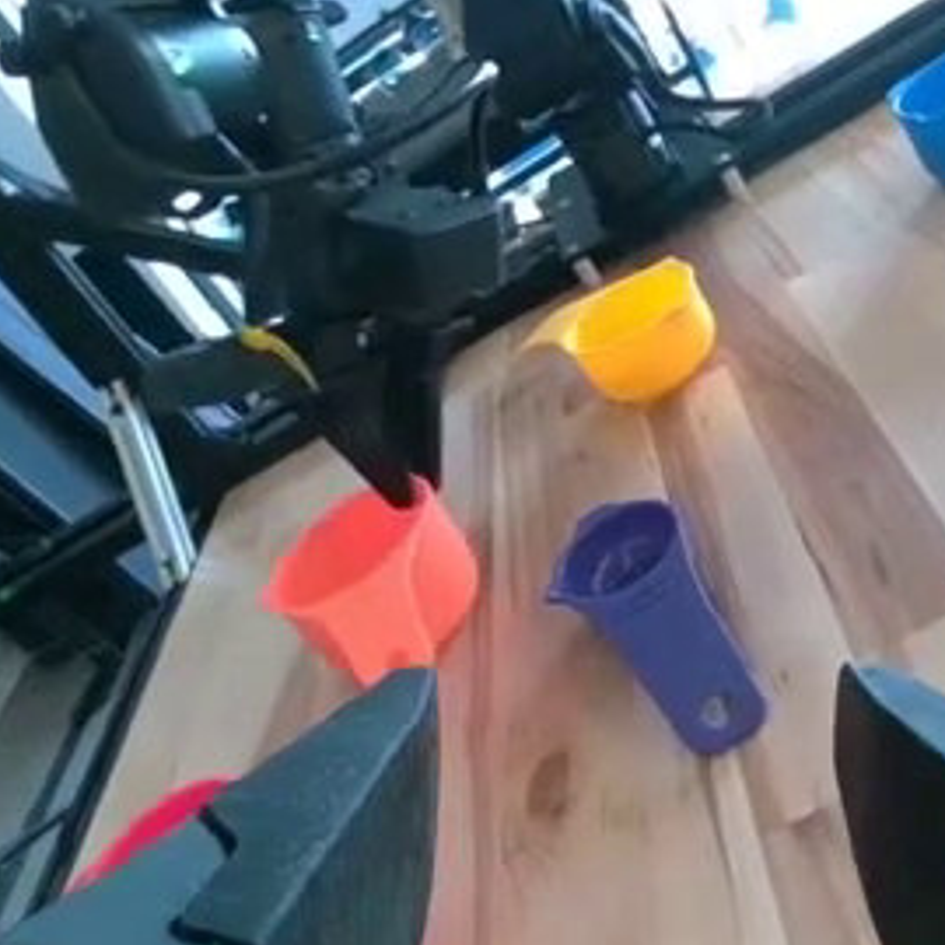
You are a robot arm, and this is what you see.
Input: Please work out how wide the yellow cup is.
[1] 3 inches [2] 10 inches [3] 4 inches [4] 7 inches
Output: [1]
